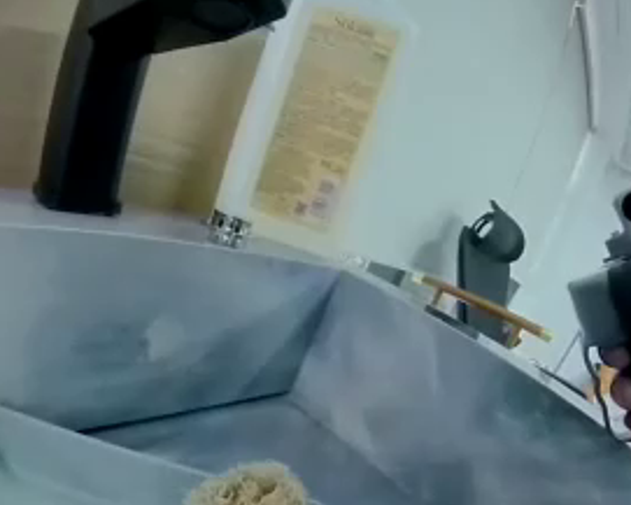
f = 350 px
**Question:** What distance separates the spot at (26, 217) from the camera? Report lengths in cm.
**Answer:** 14 centimeters.

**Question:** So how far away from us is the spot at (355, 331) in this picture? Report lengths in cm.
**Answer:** 29 centimeters.

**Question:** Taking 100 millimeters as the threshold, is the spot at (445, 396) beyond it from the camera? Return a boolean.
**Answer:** True

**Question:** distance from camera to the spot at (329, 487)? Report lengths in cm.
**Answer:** 22 centimeters.

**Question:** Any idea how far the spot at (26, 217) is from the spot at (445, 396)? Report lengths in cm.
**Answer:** 28 centimeters.

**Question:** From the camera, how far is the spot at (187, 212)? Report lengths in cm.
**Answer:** 32 centimeters.

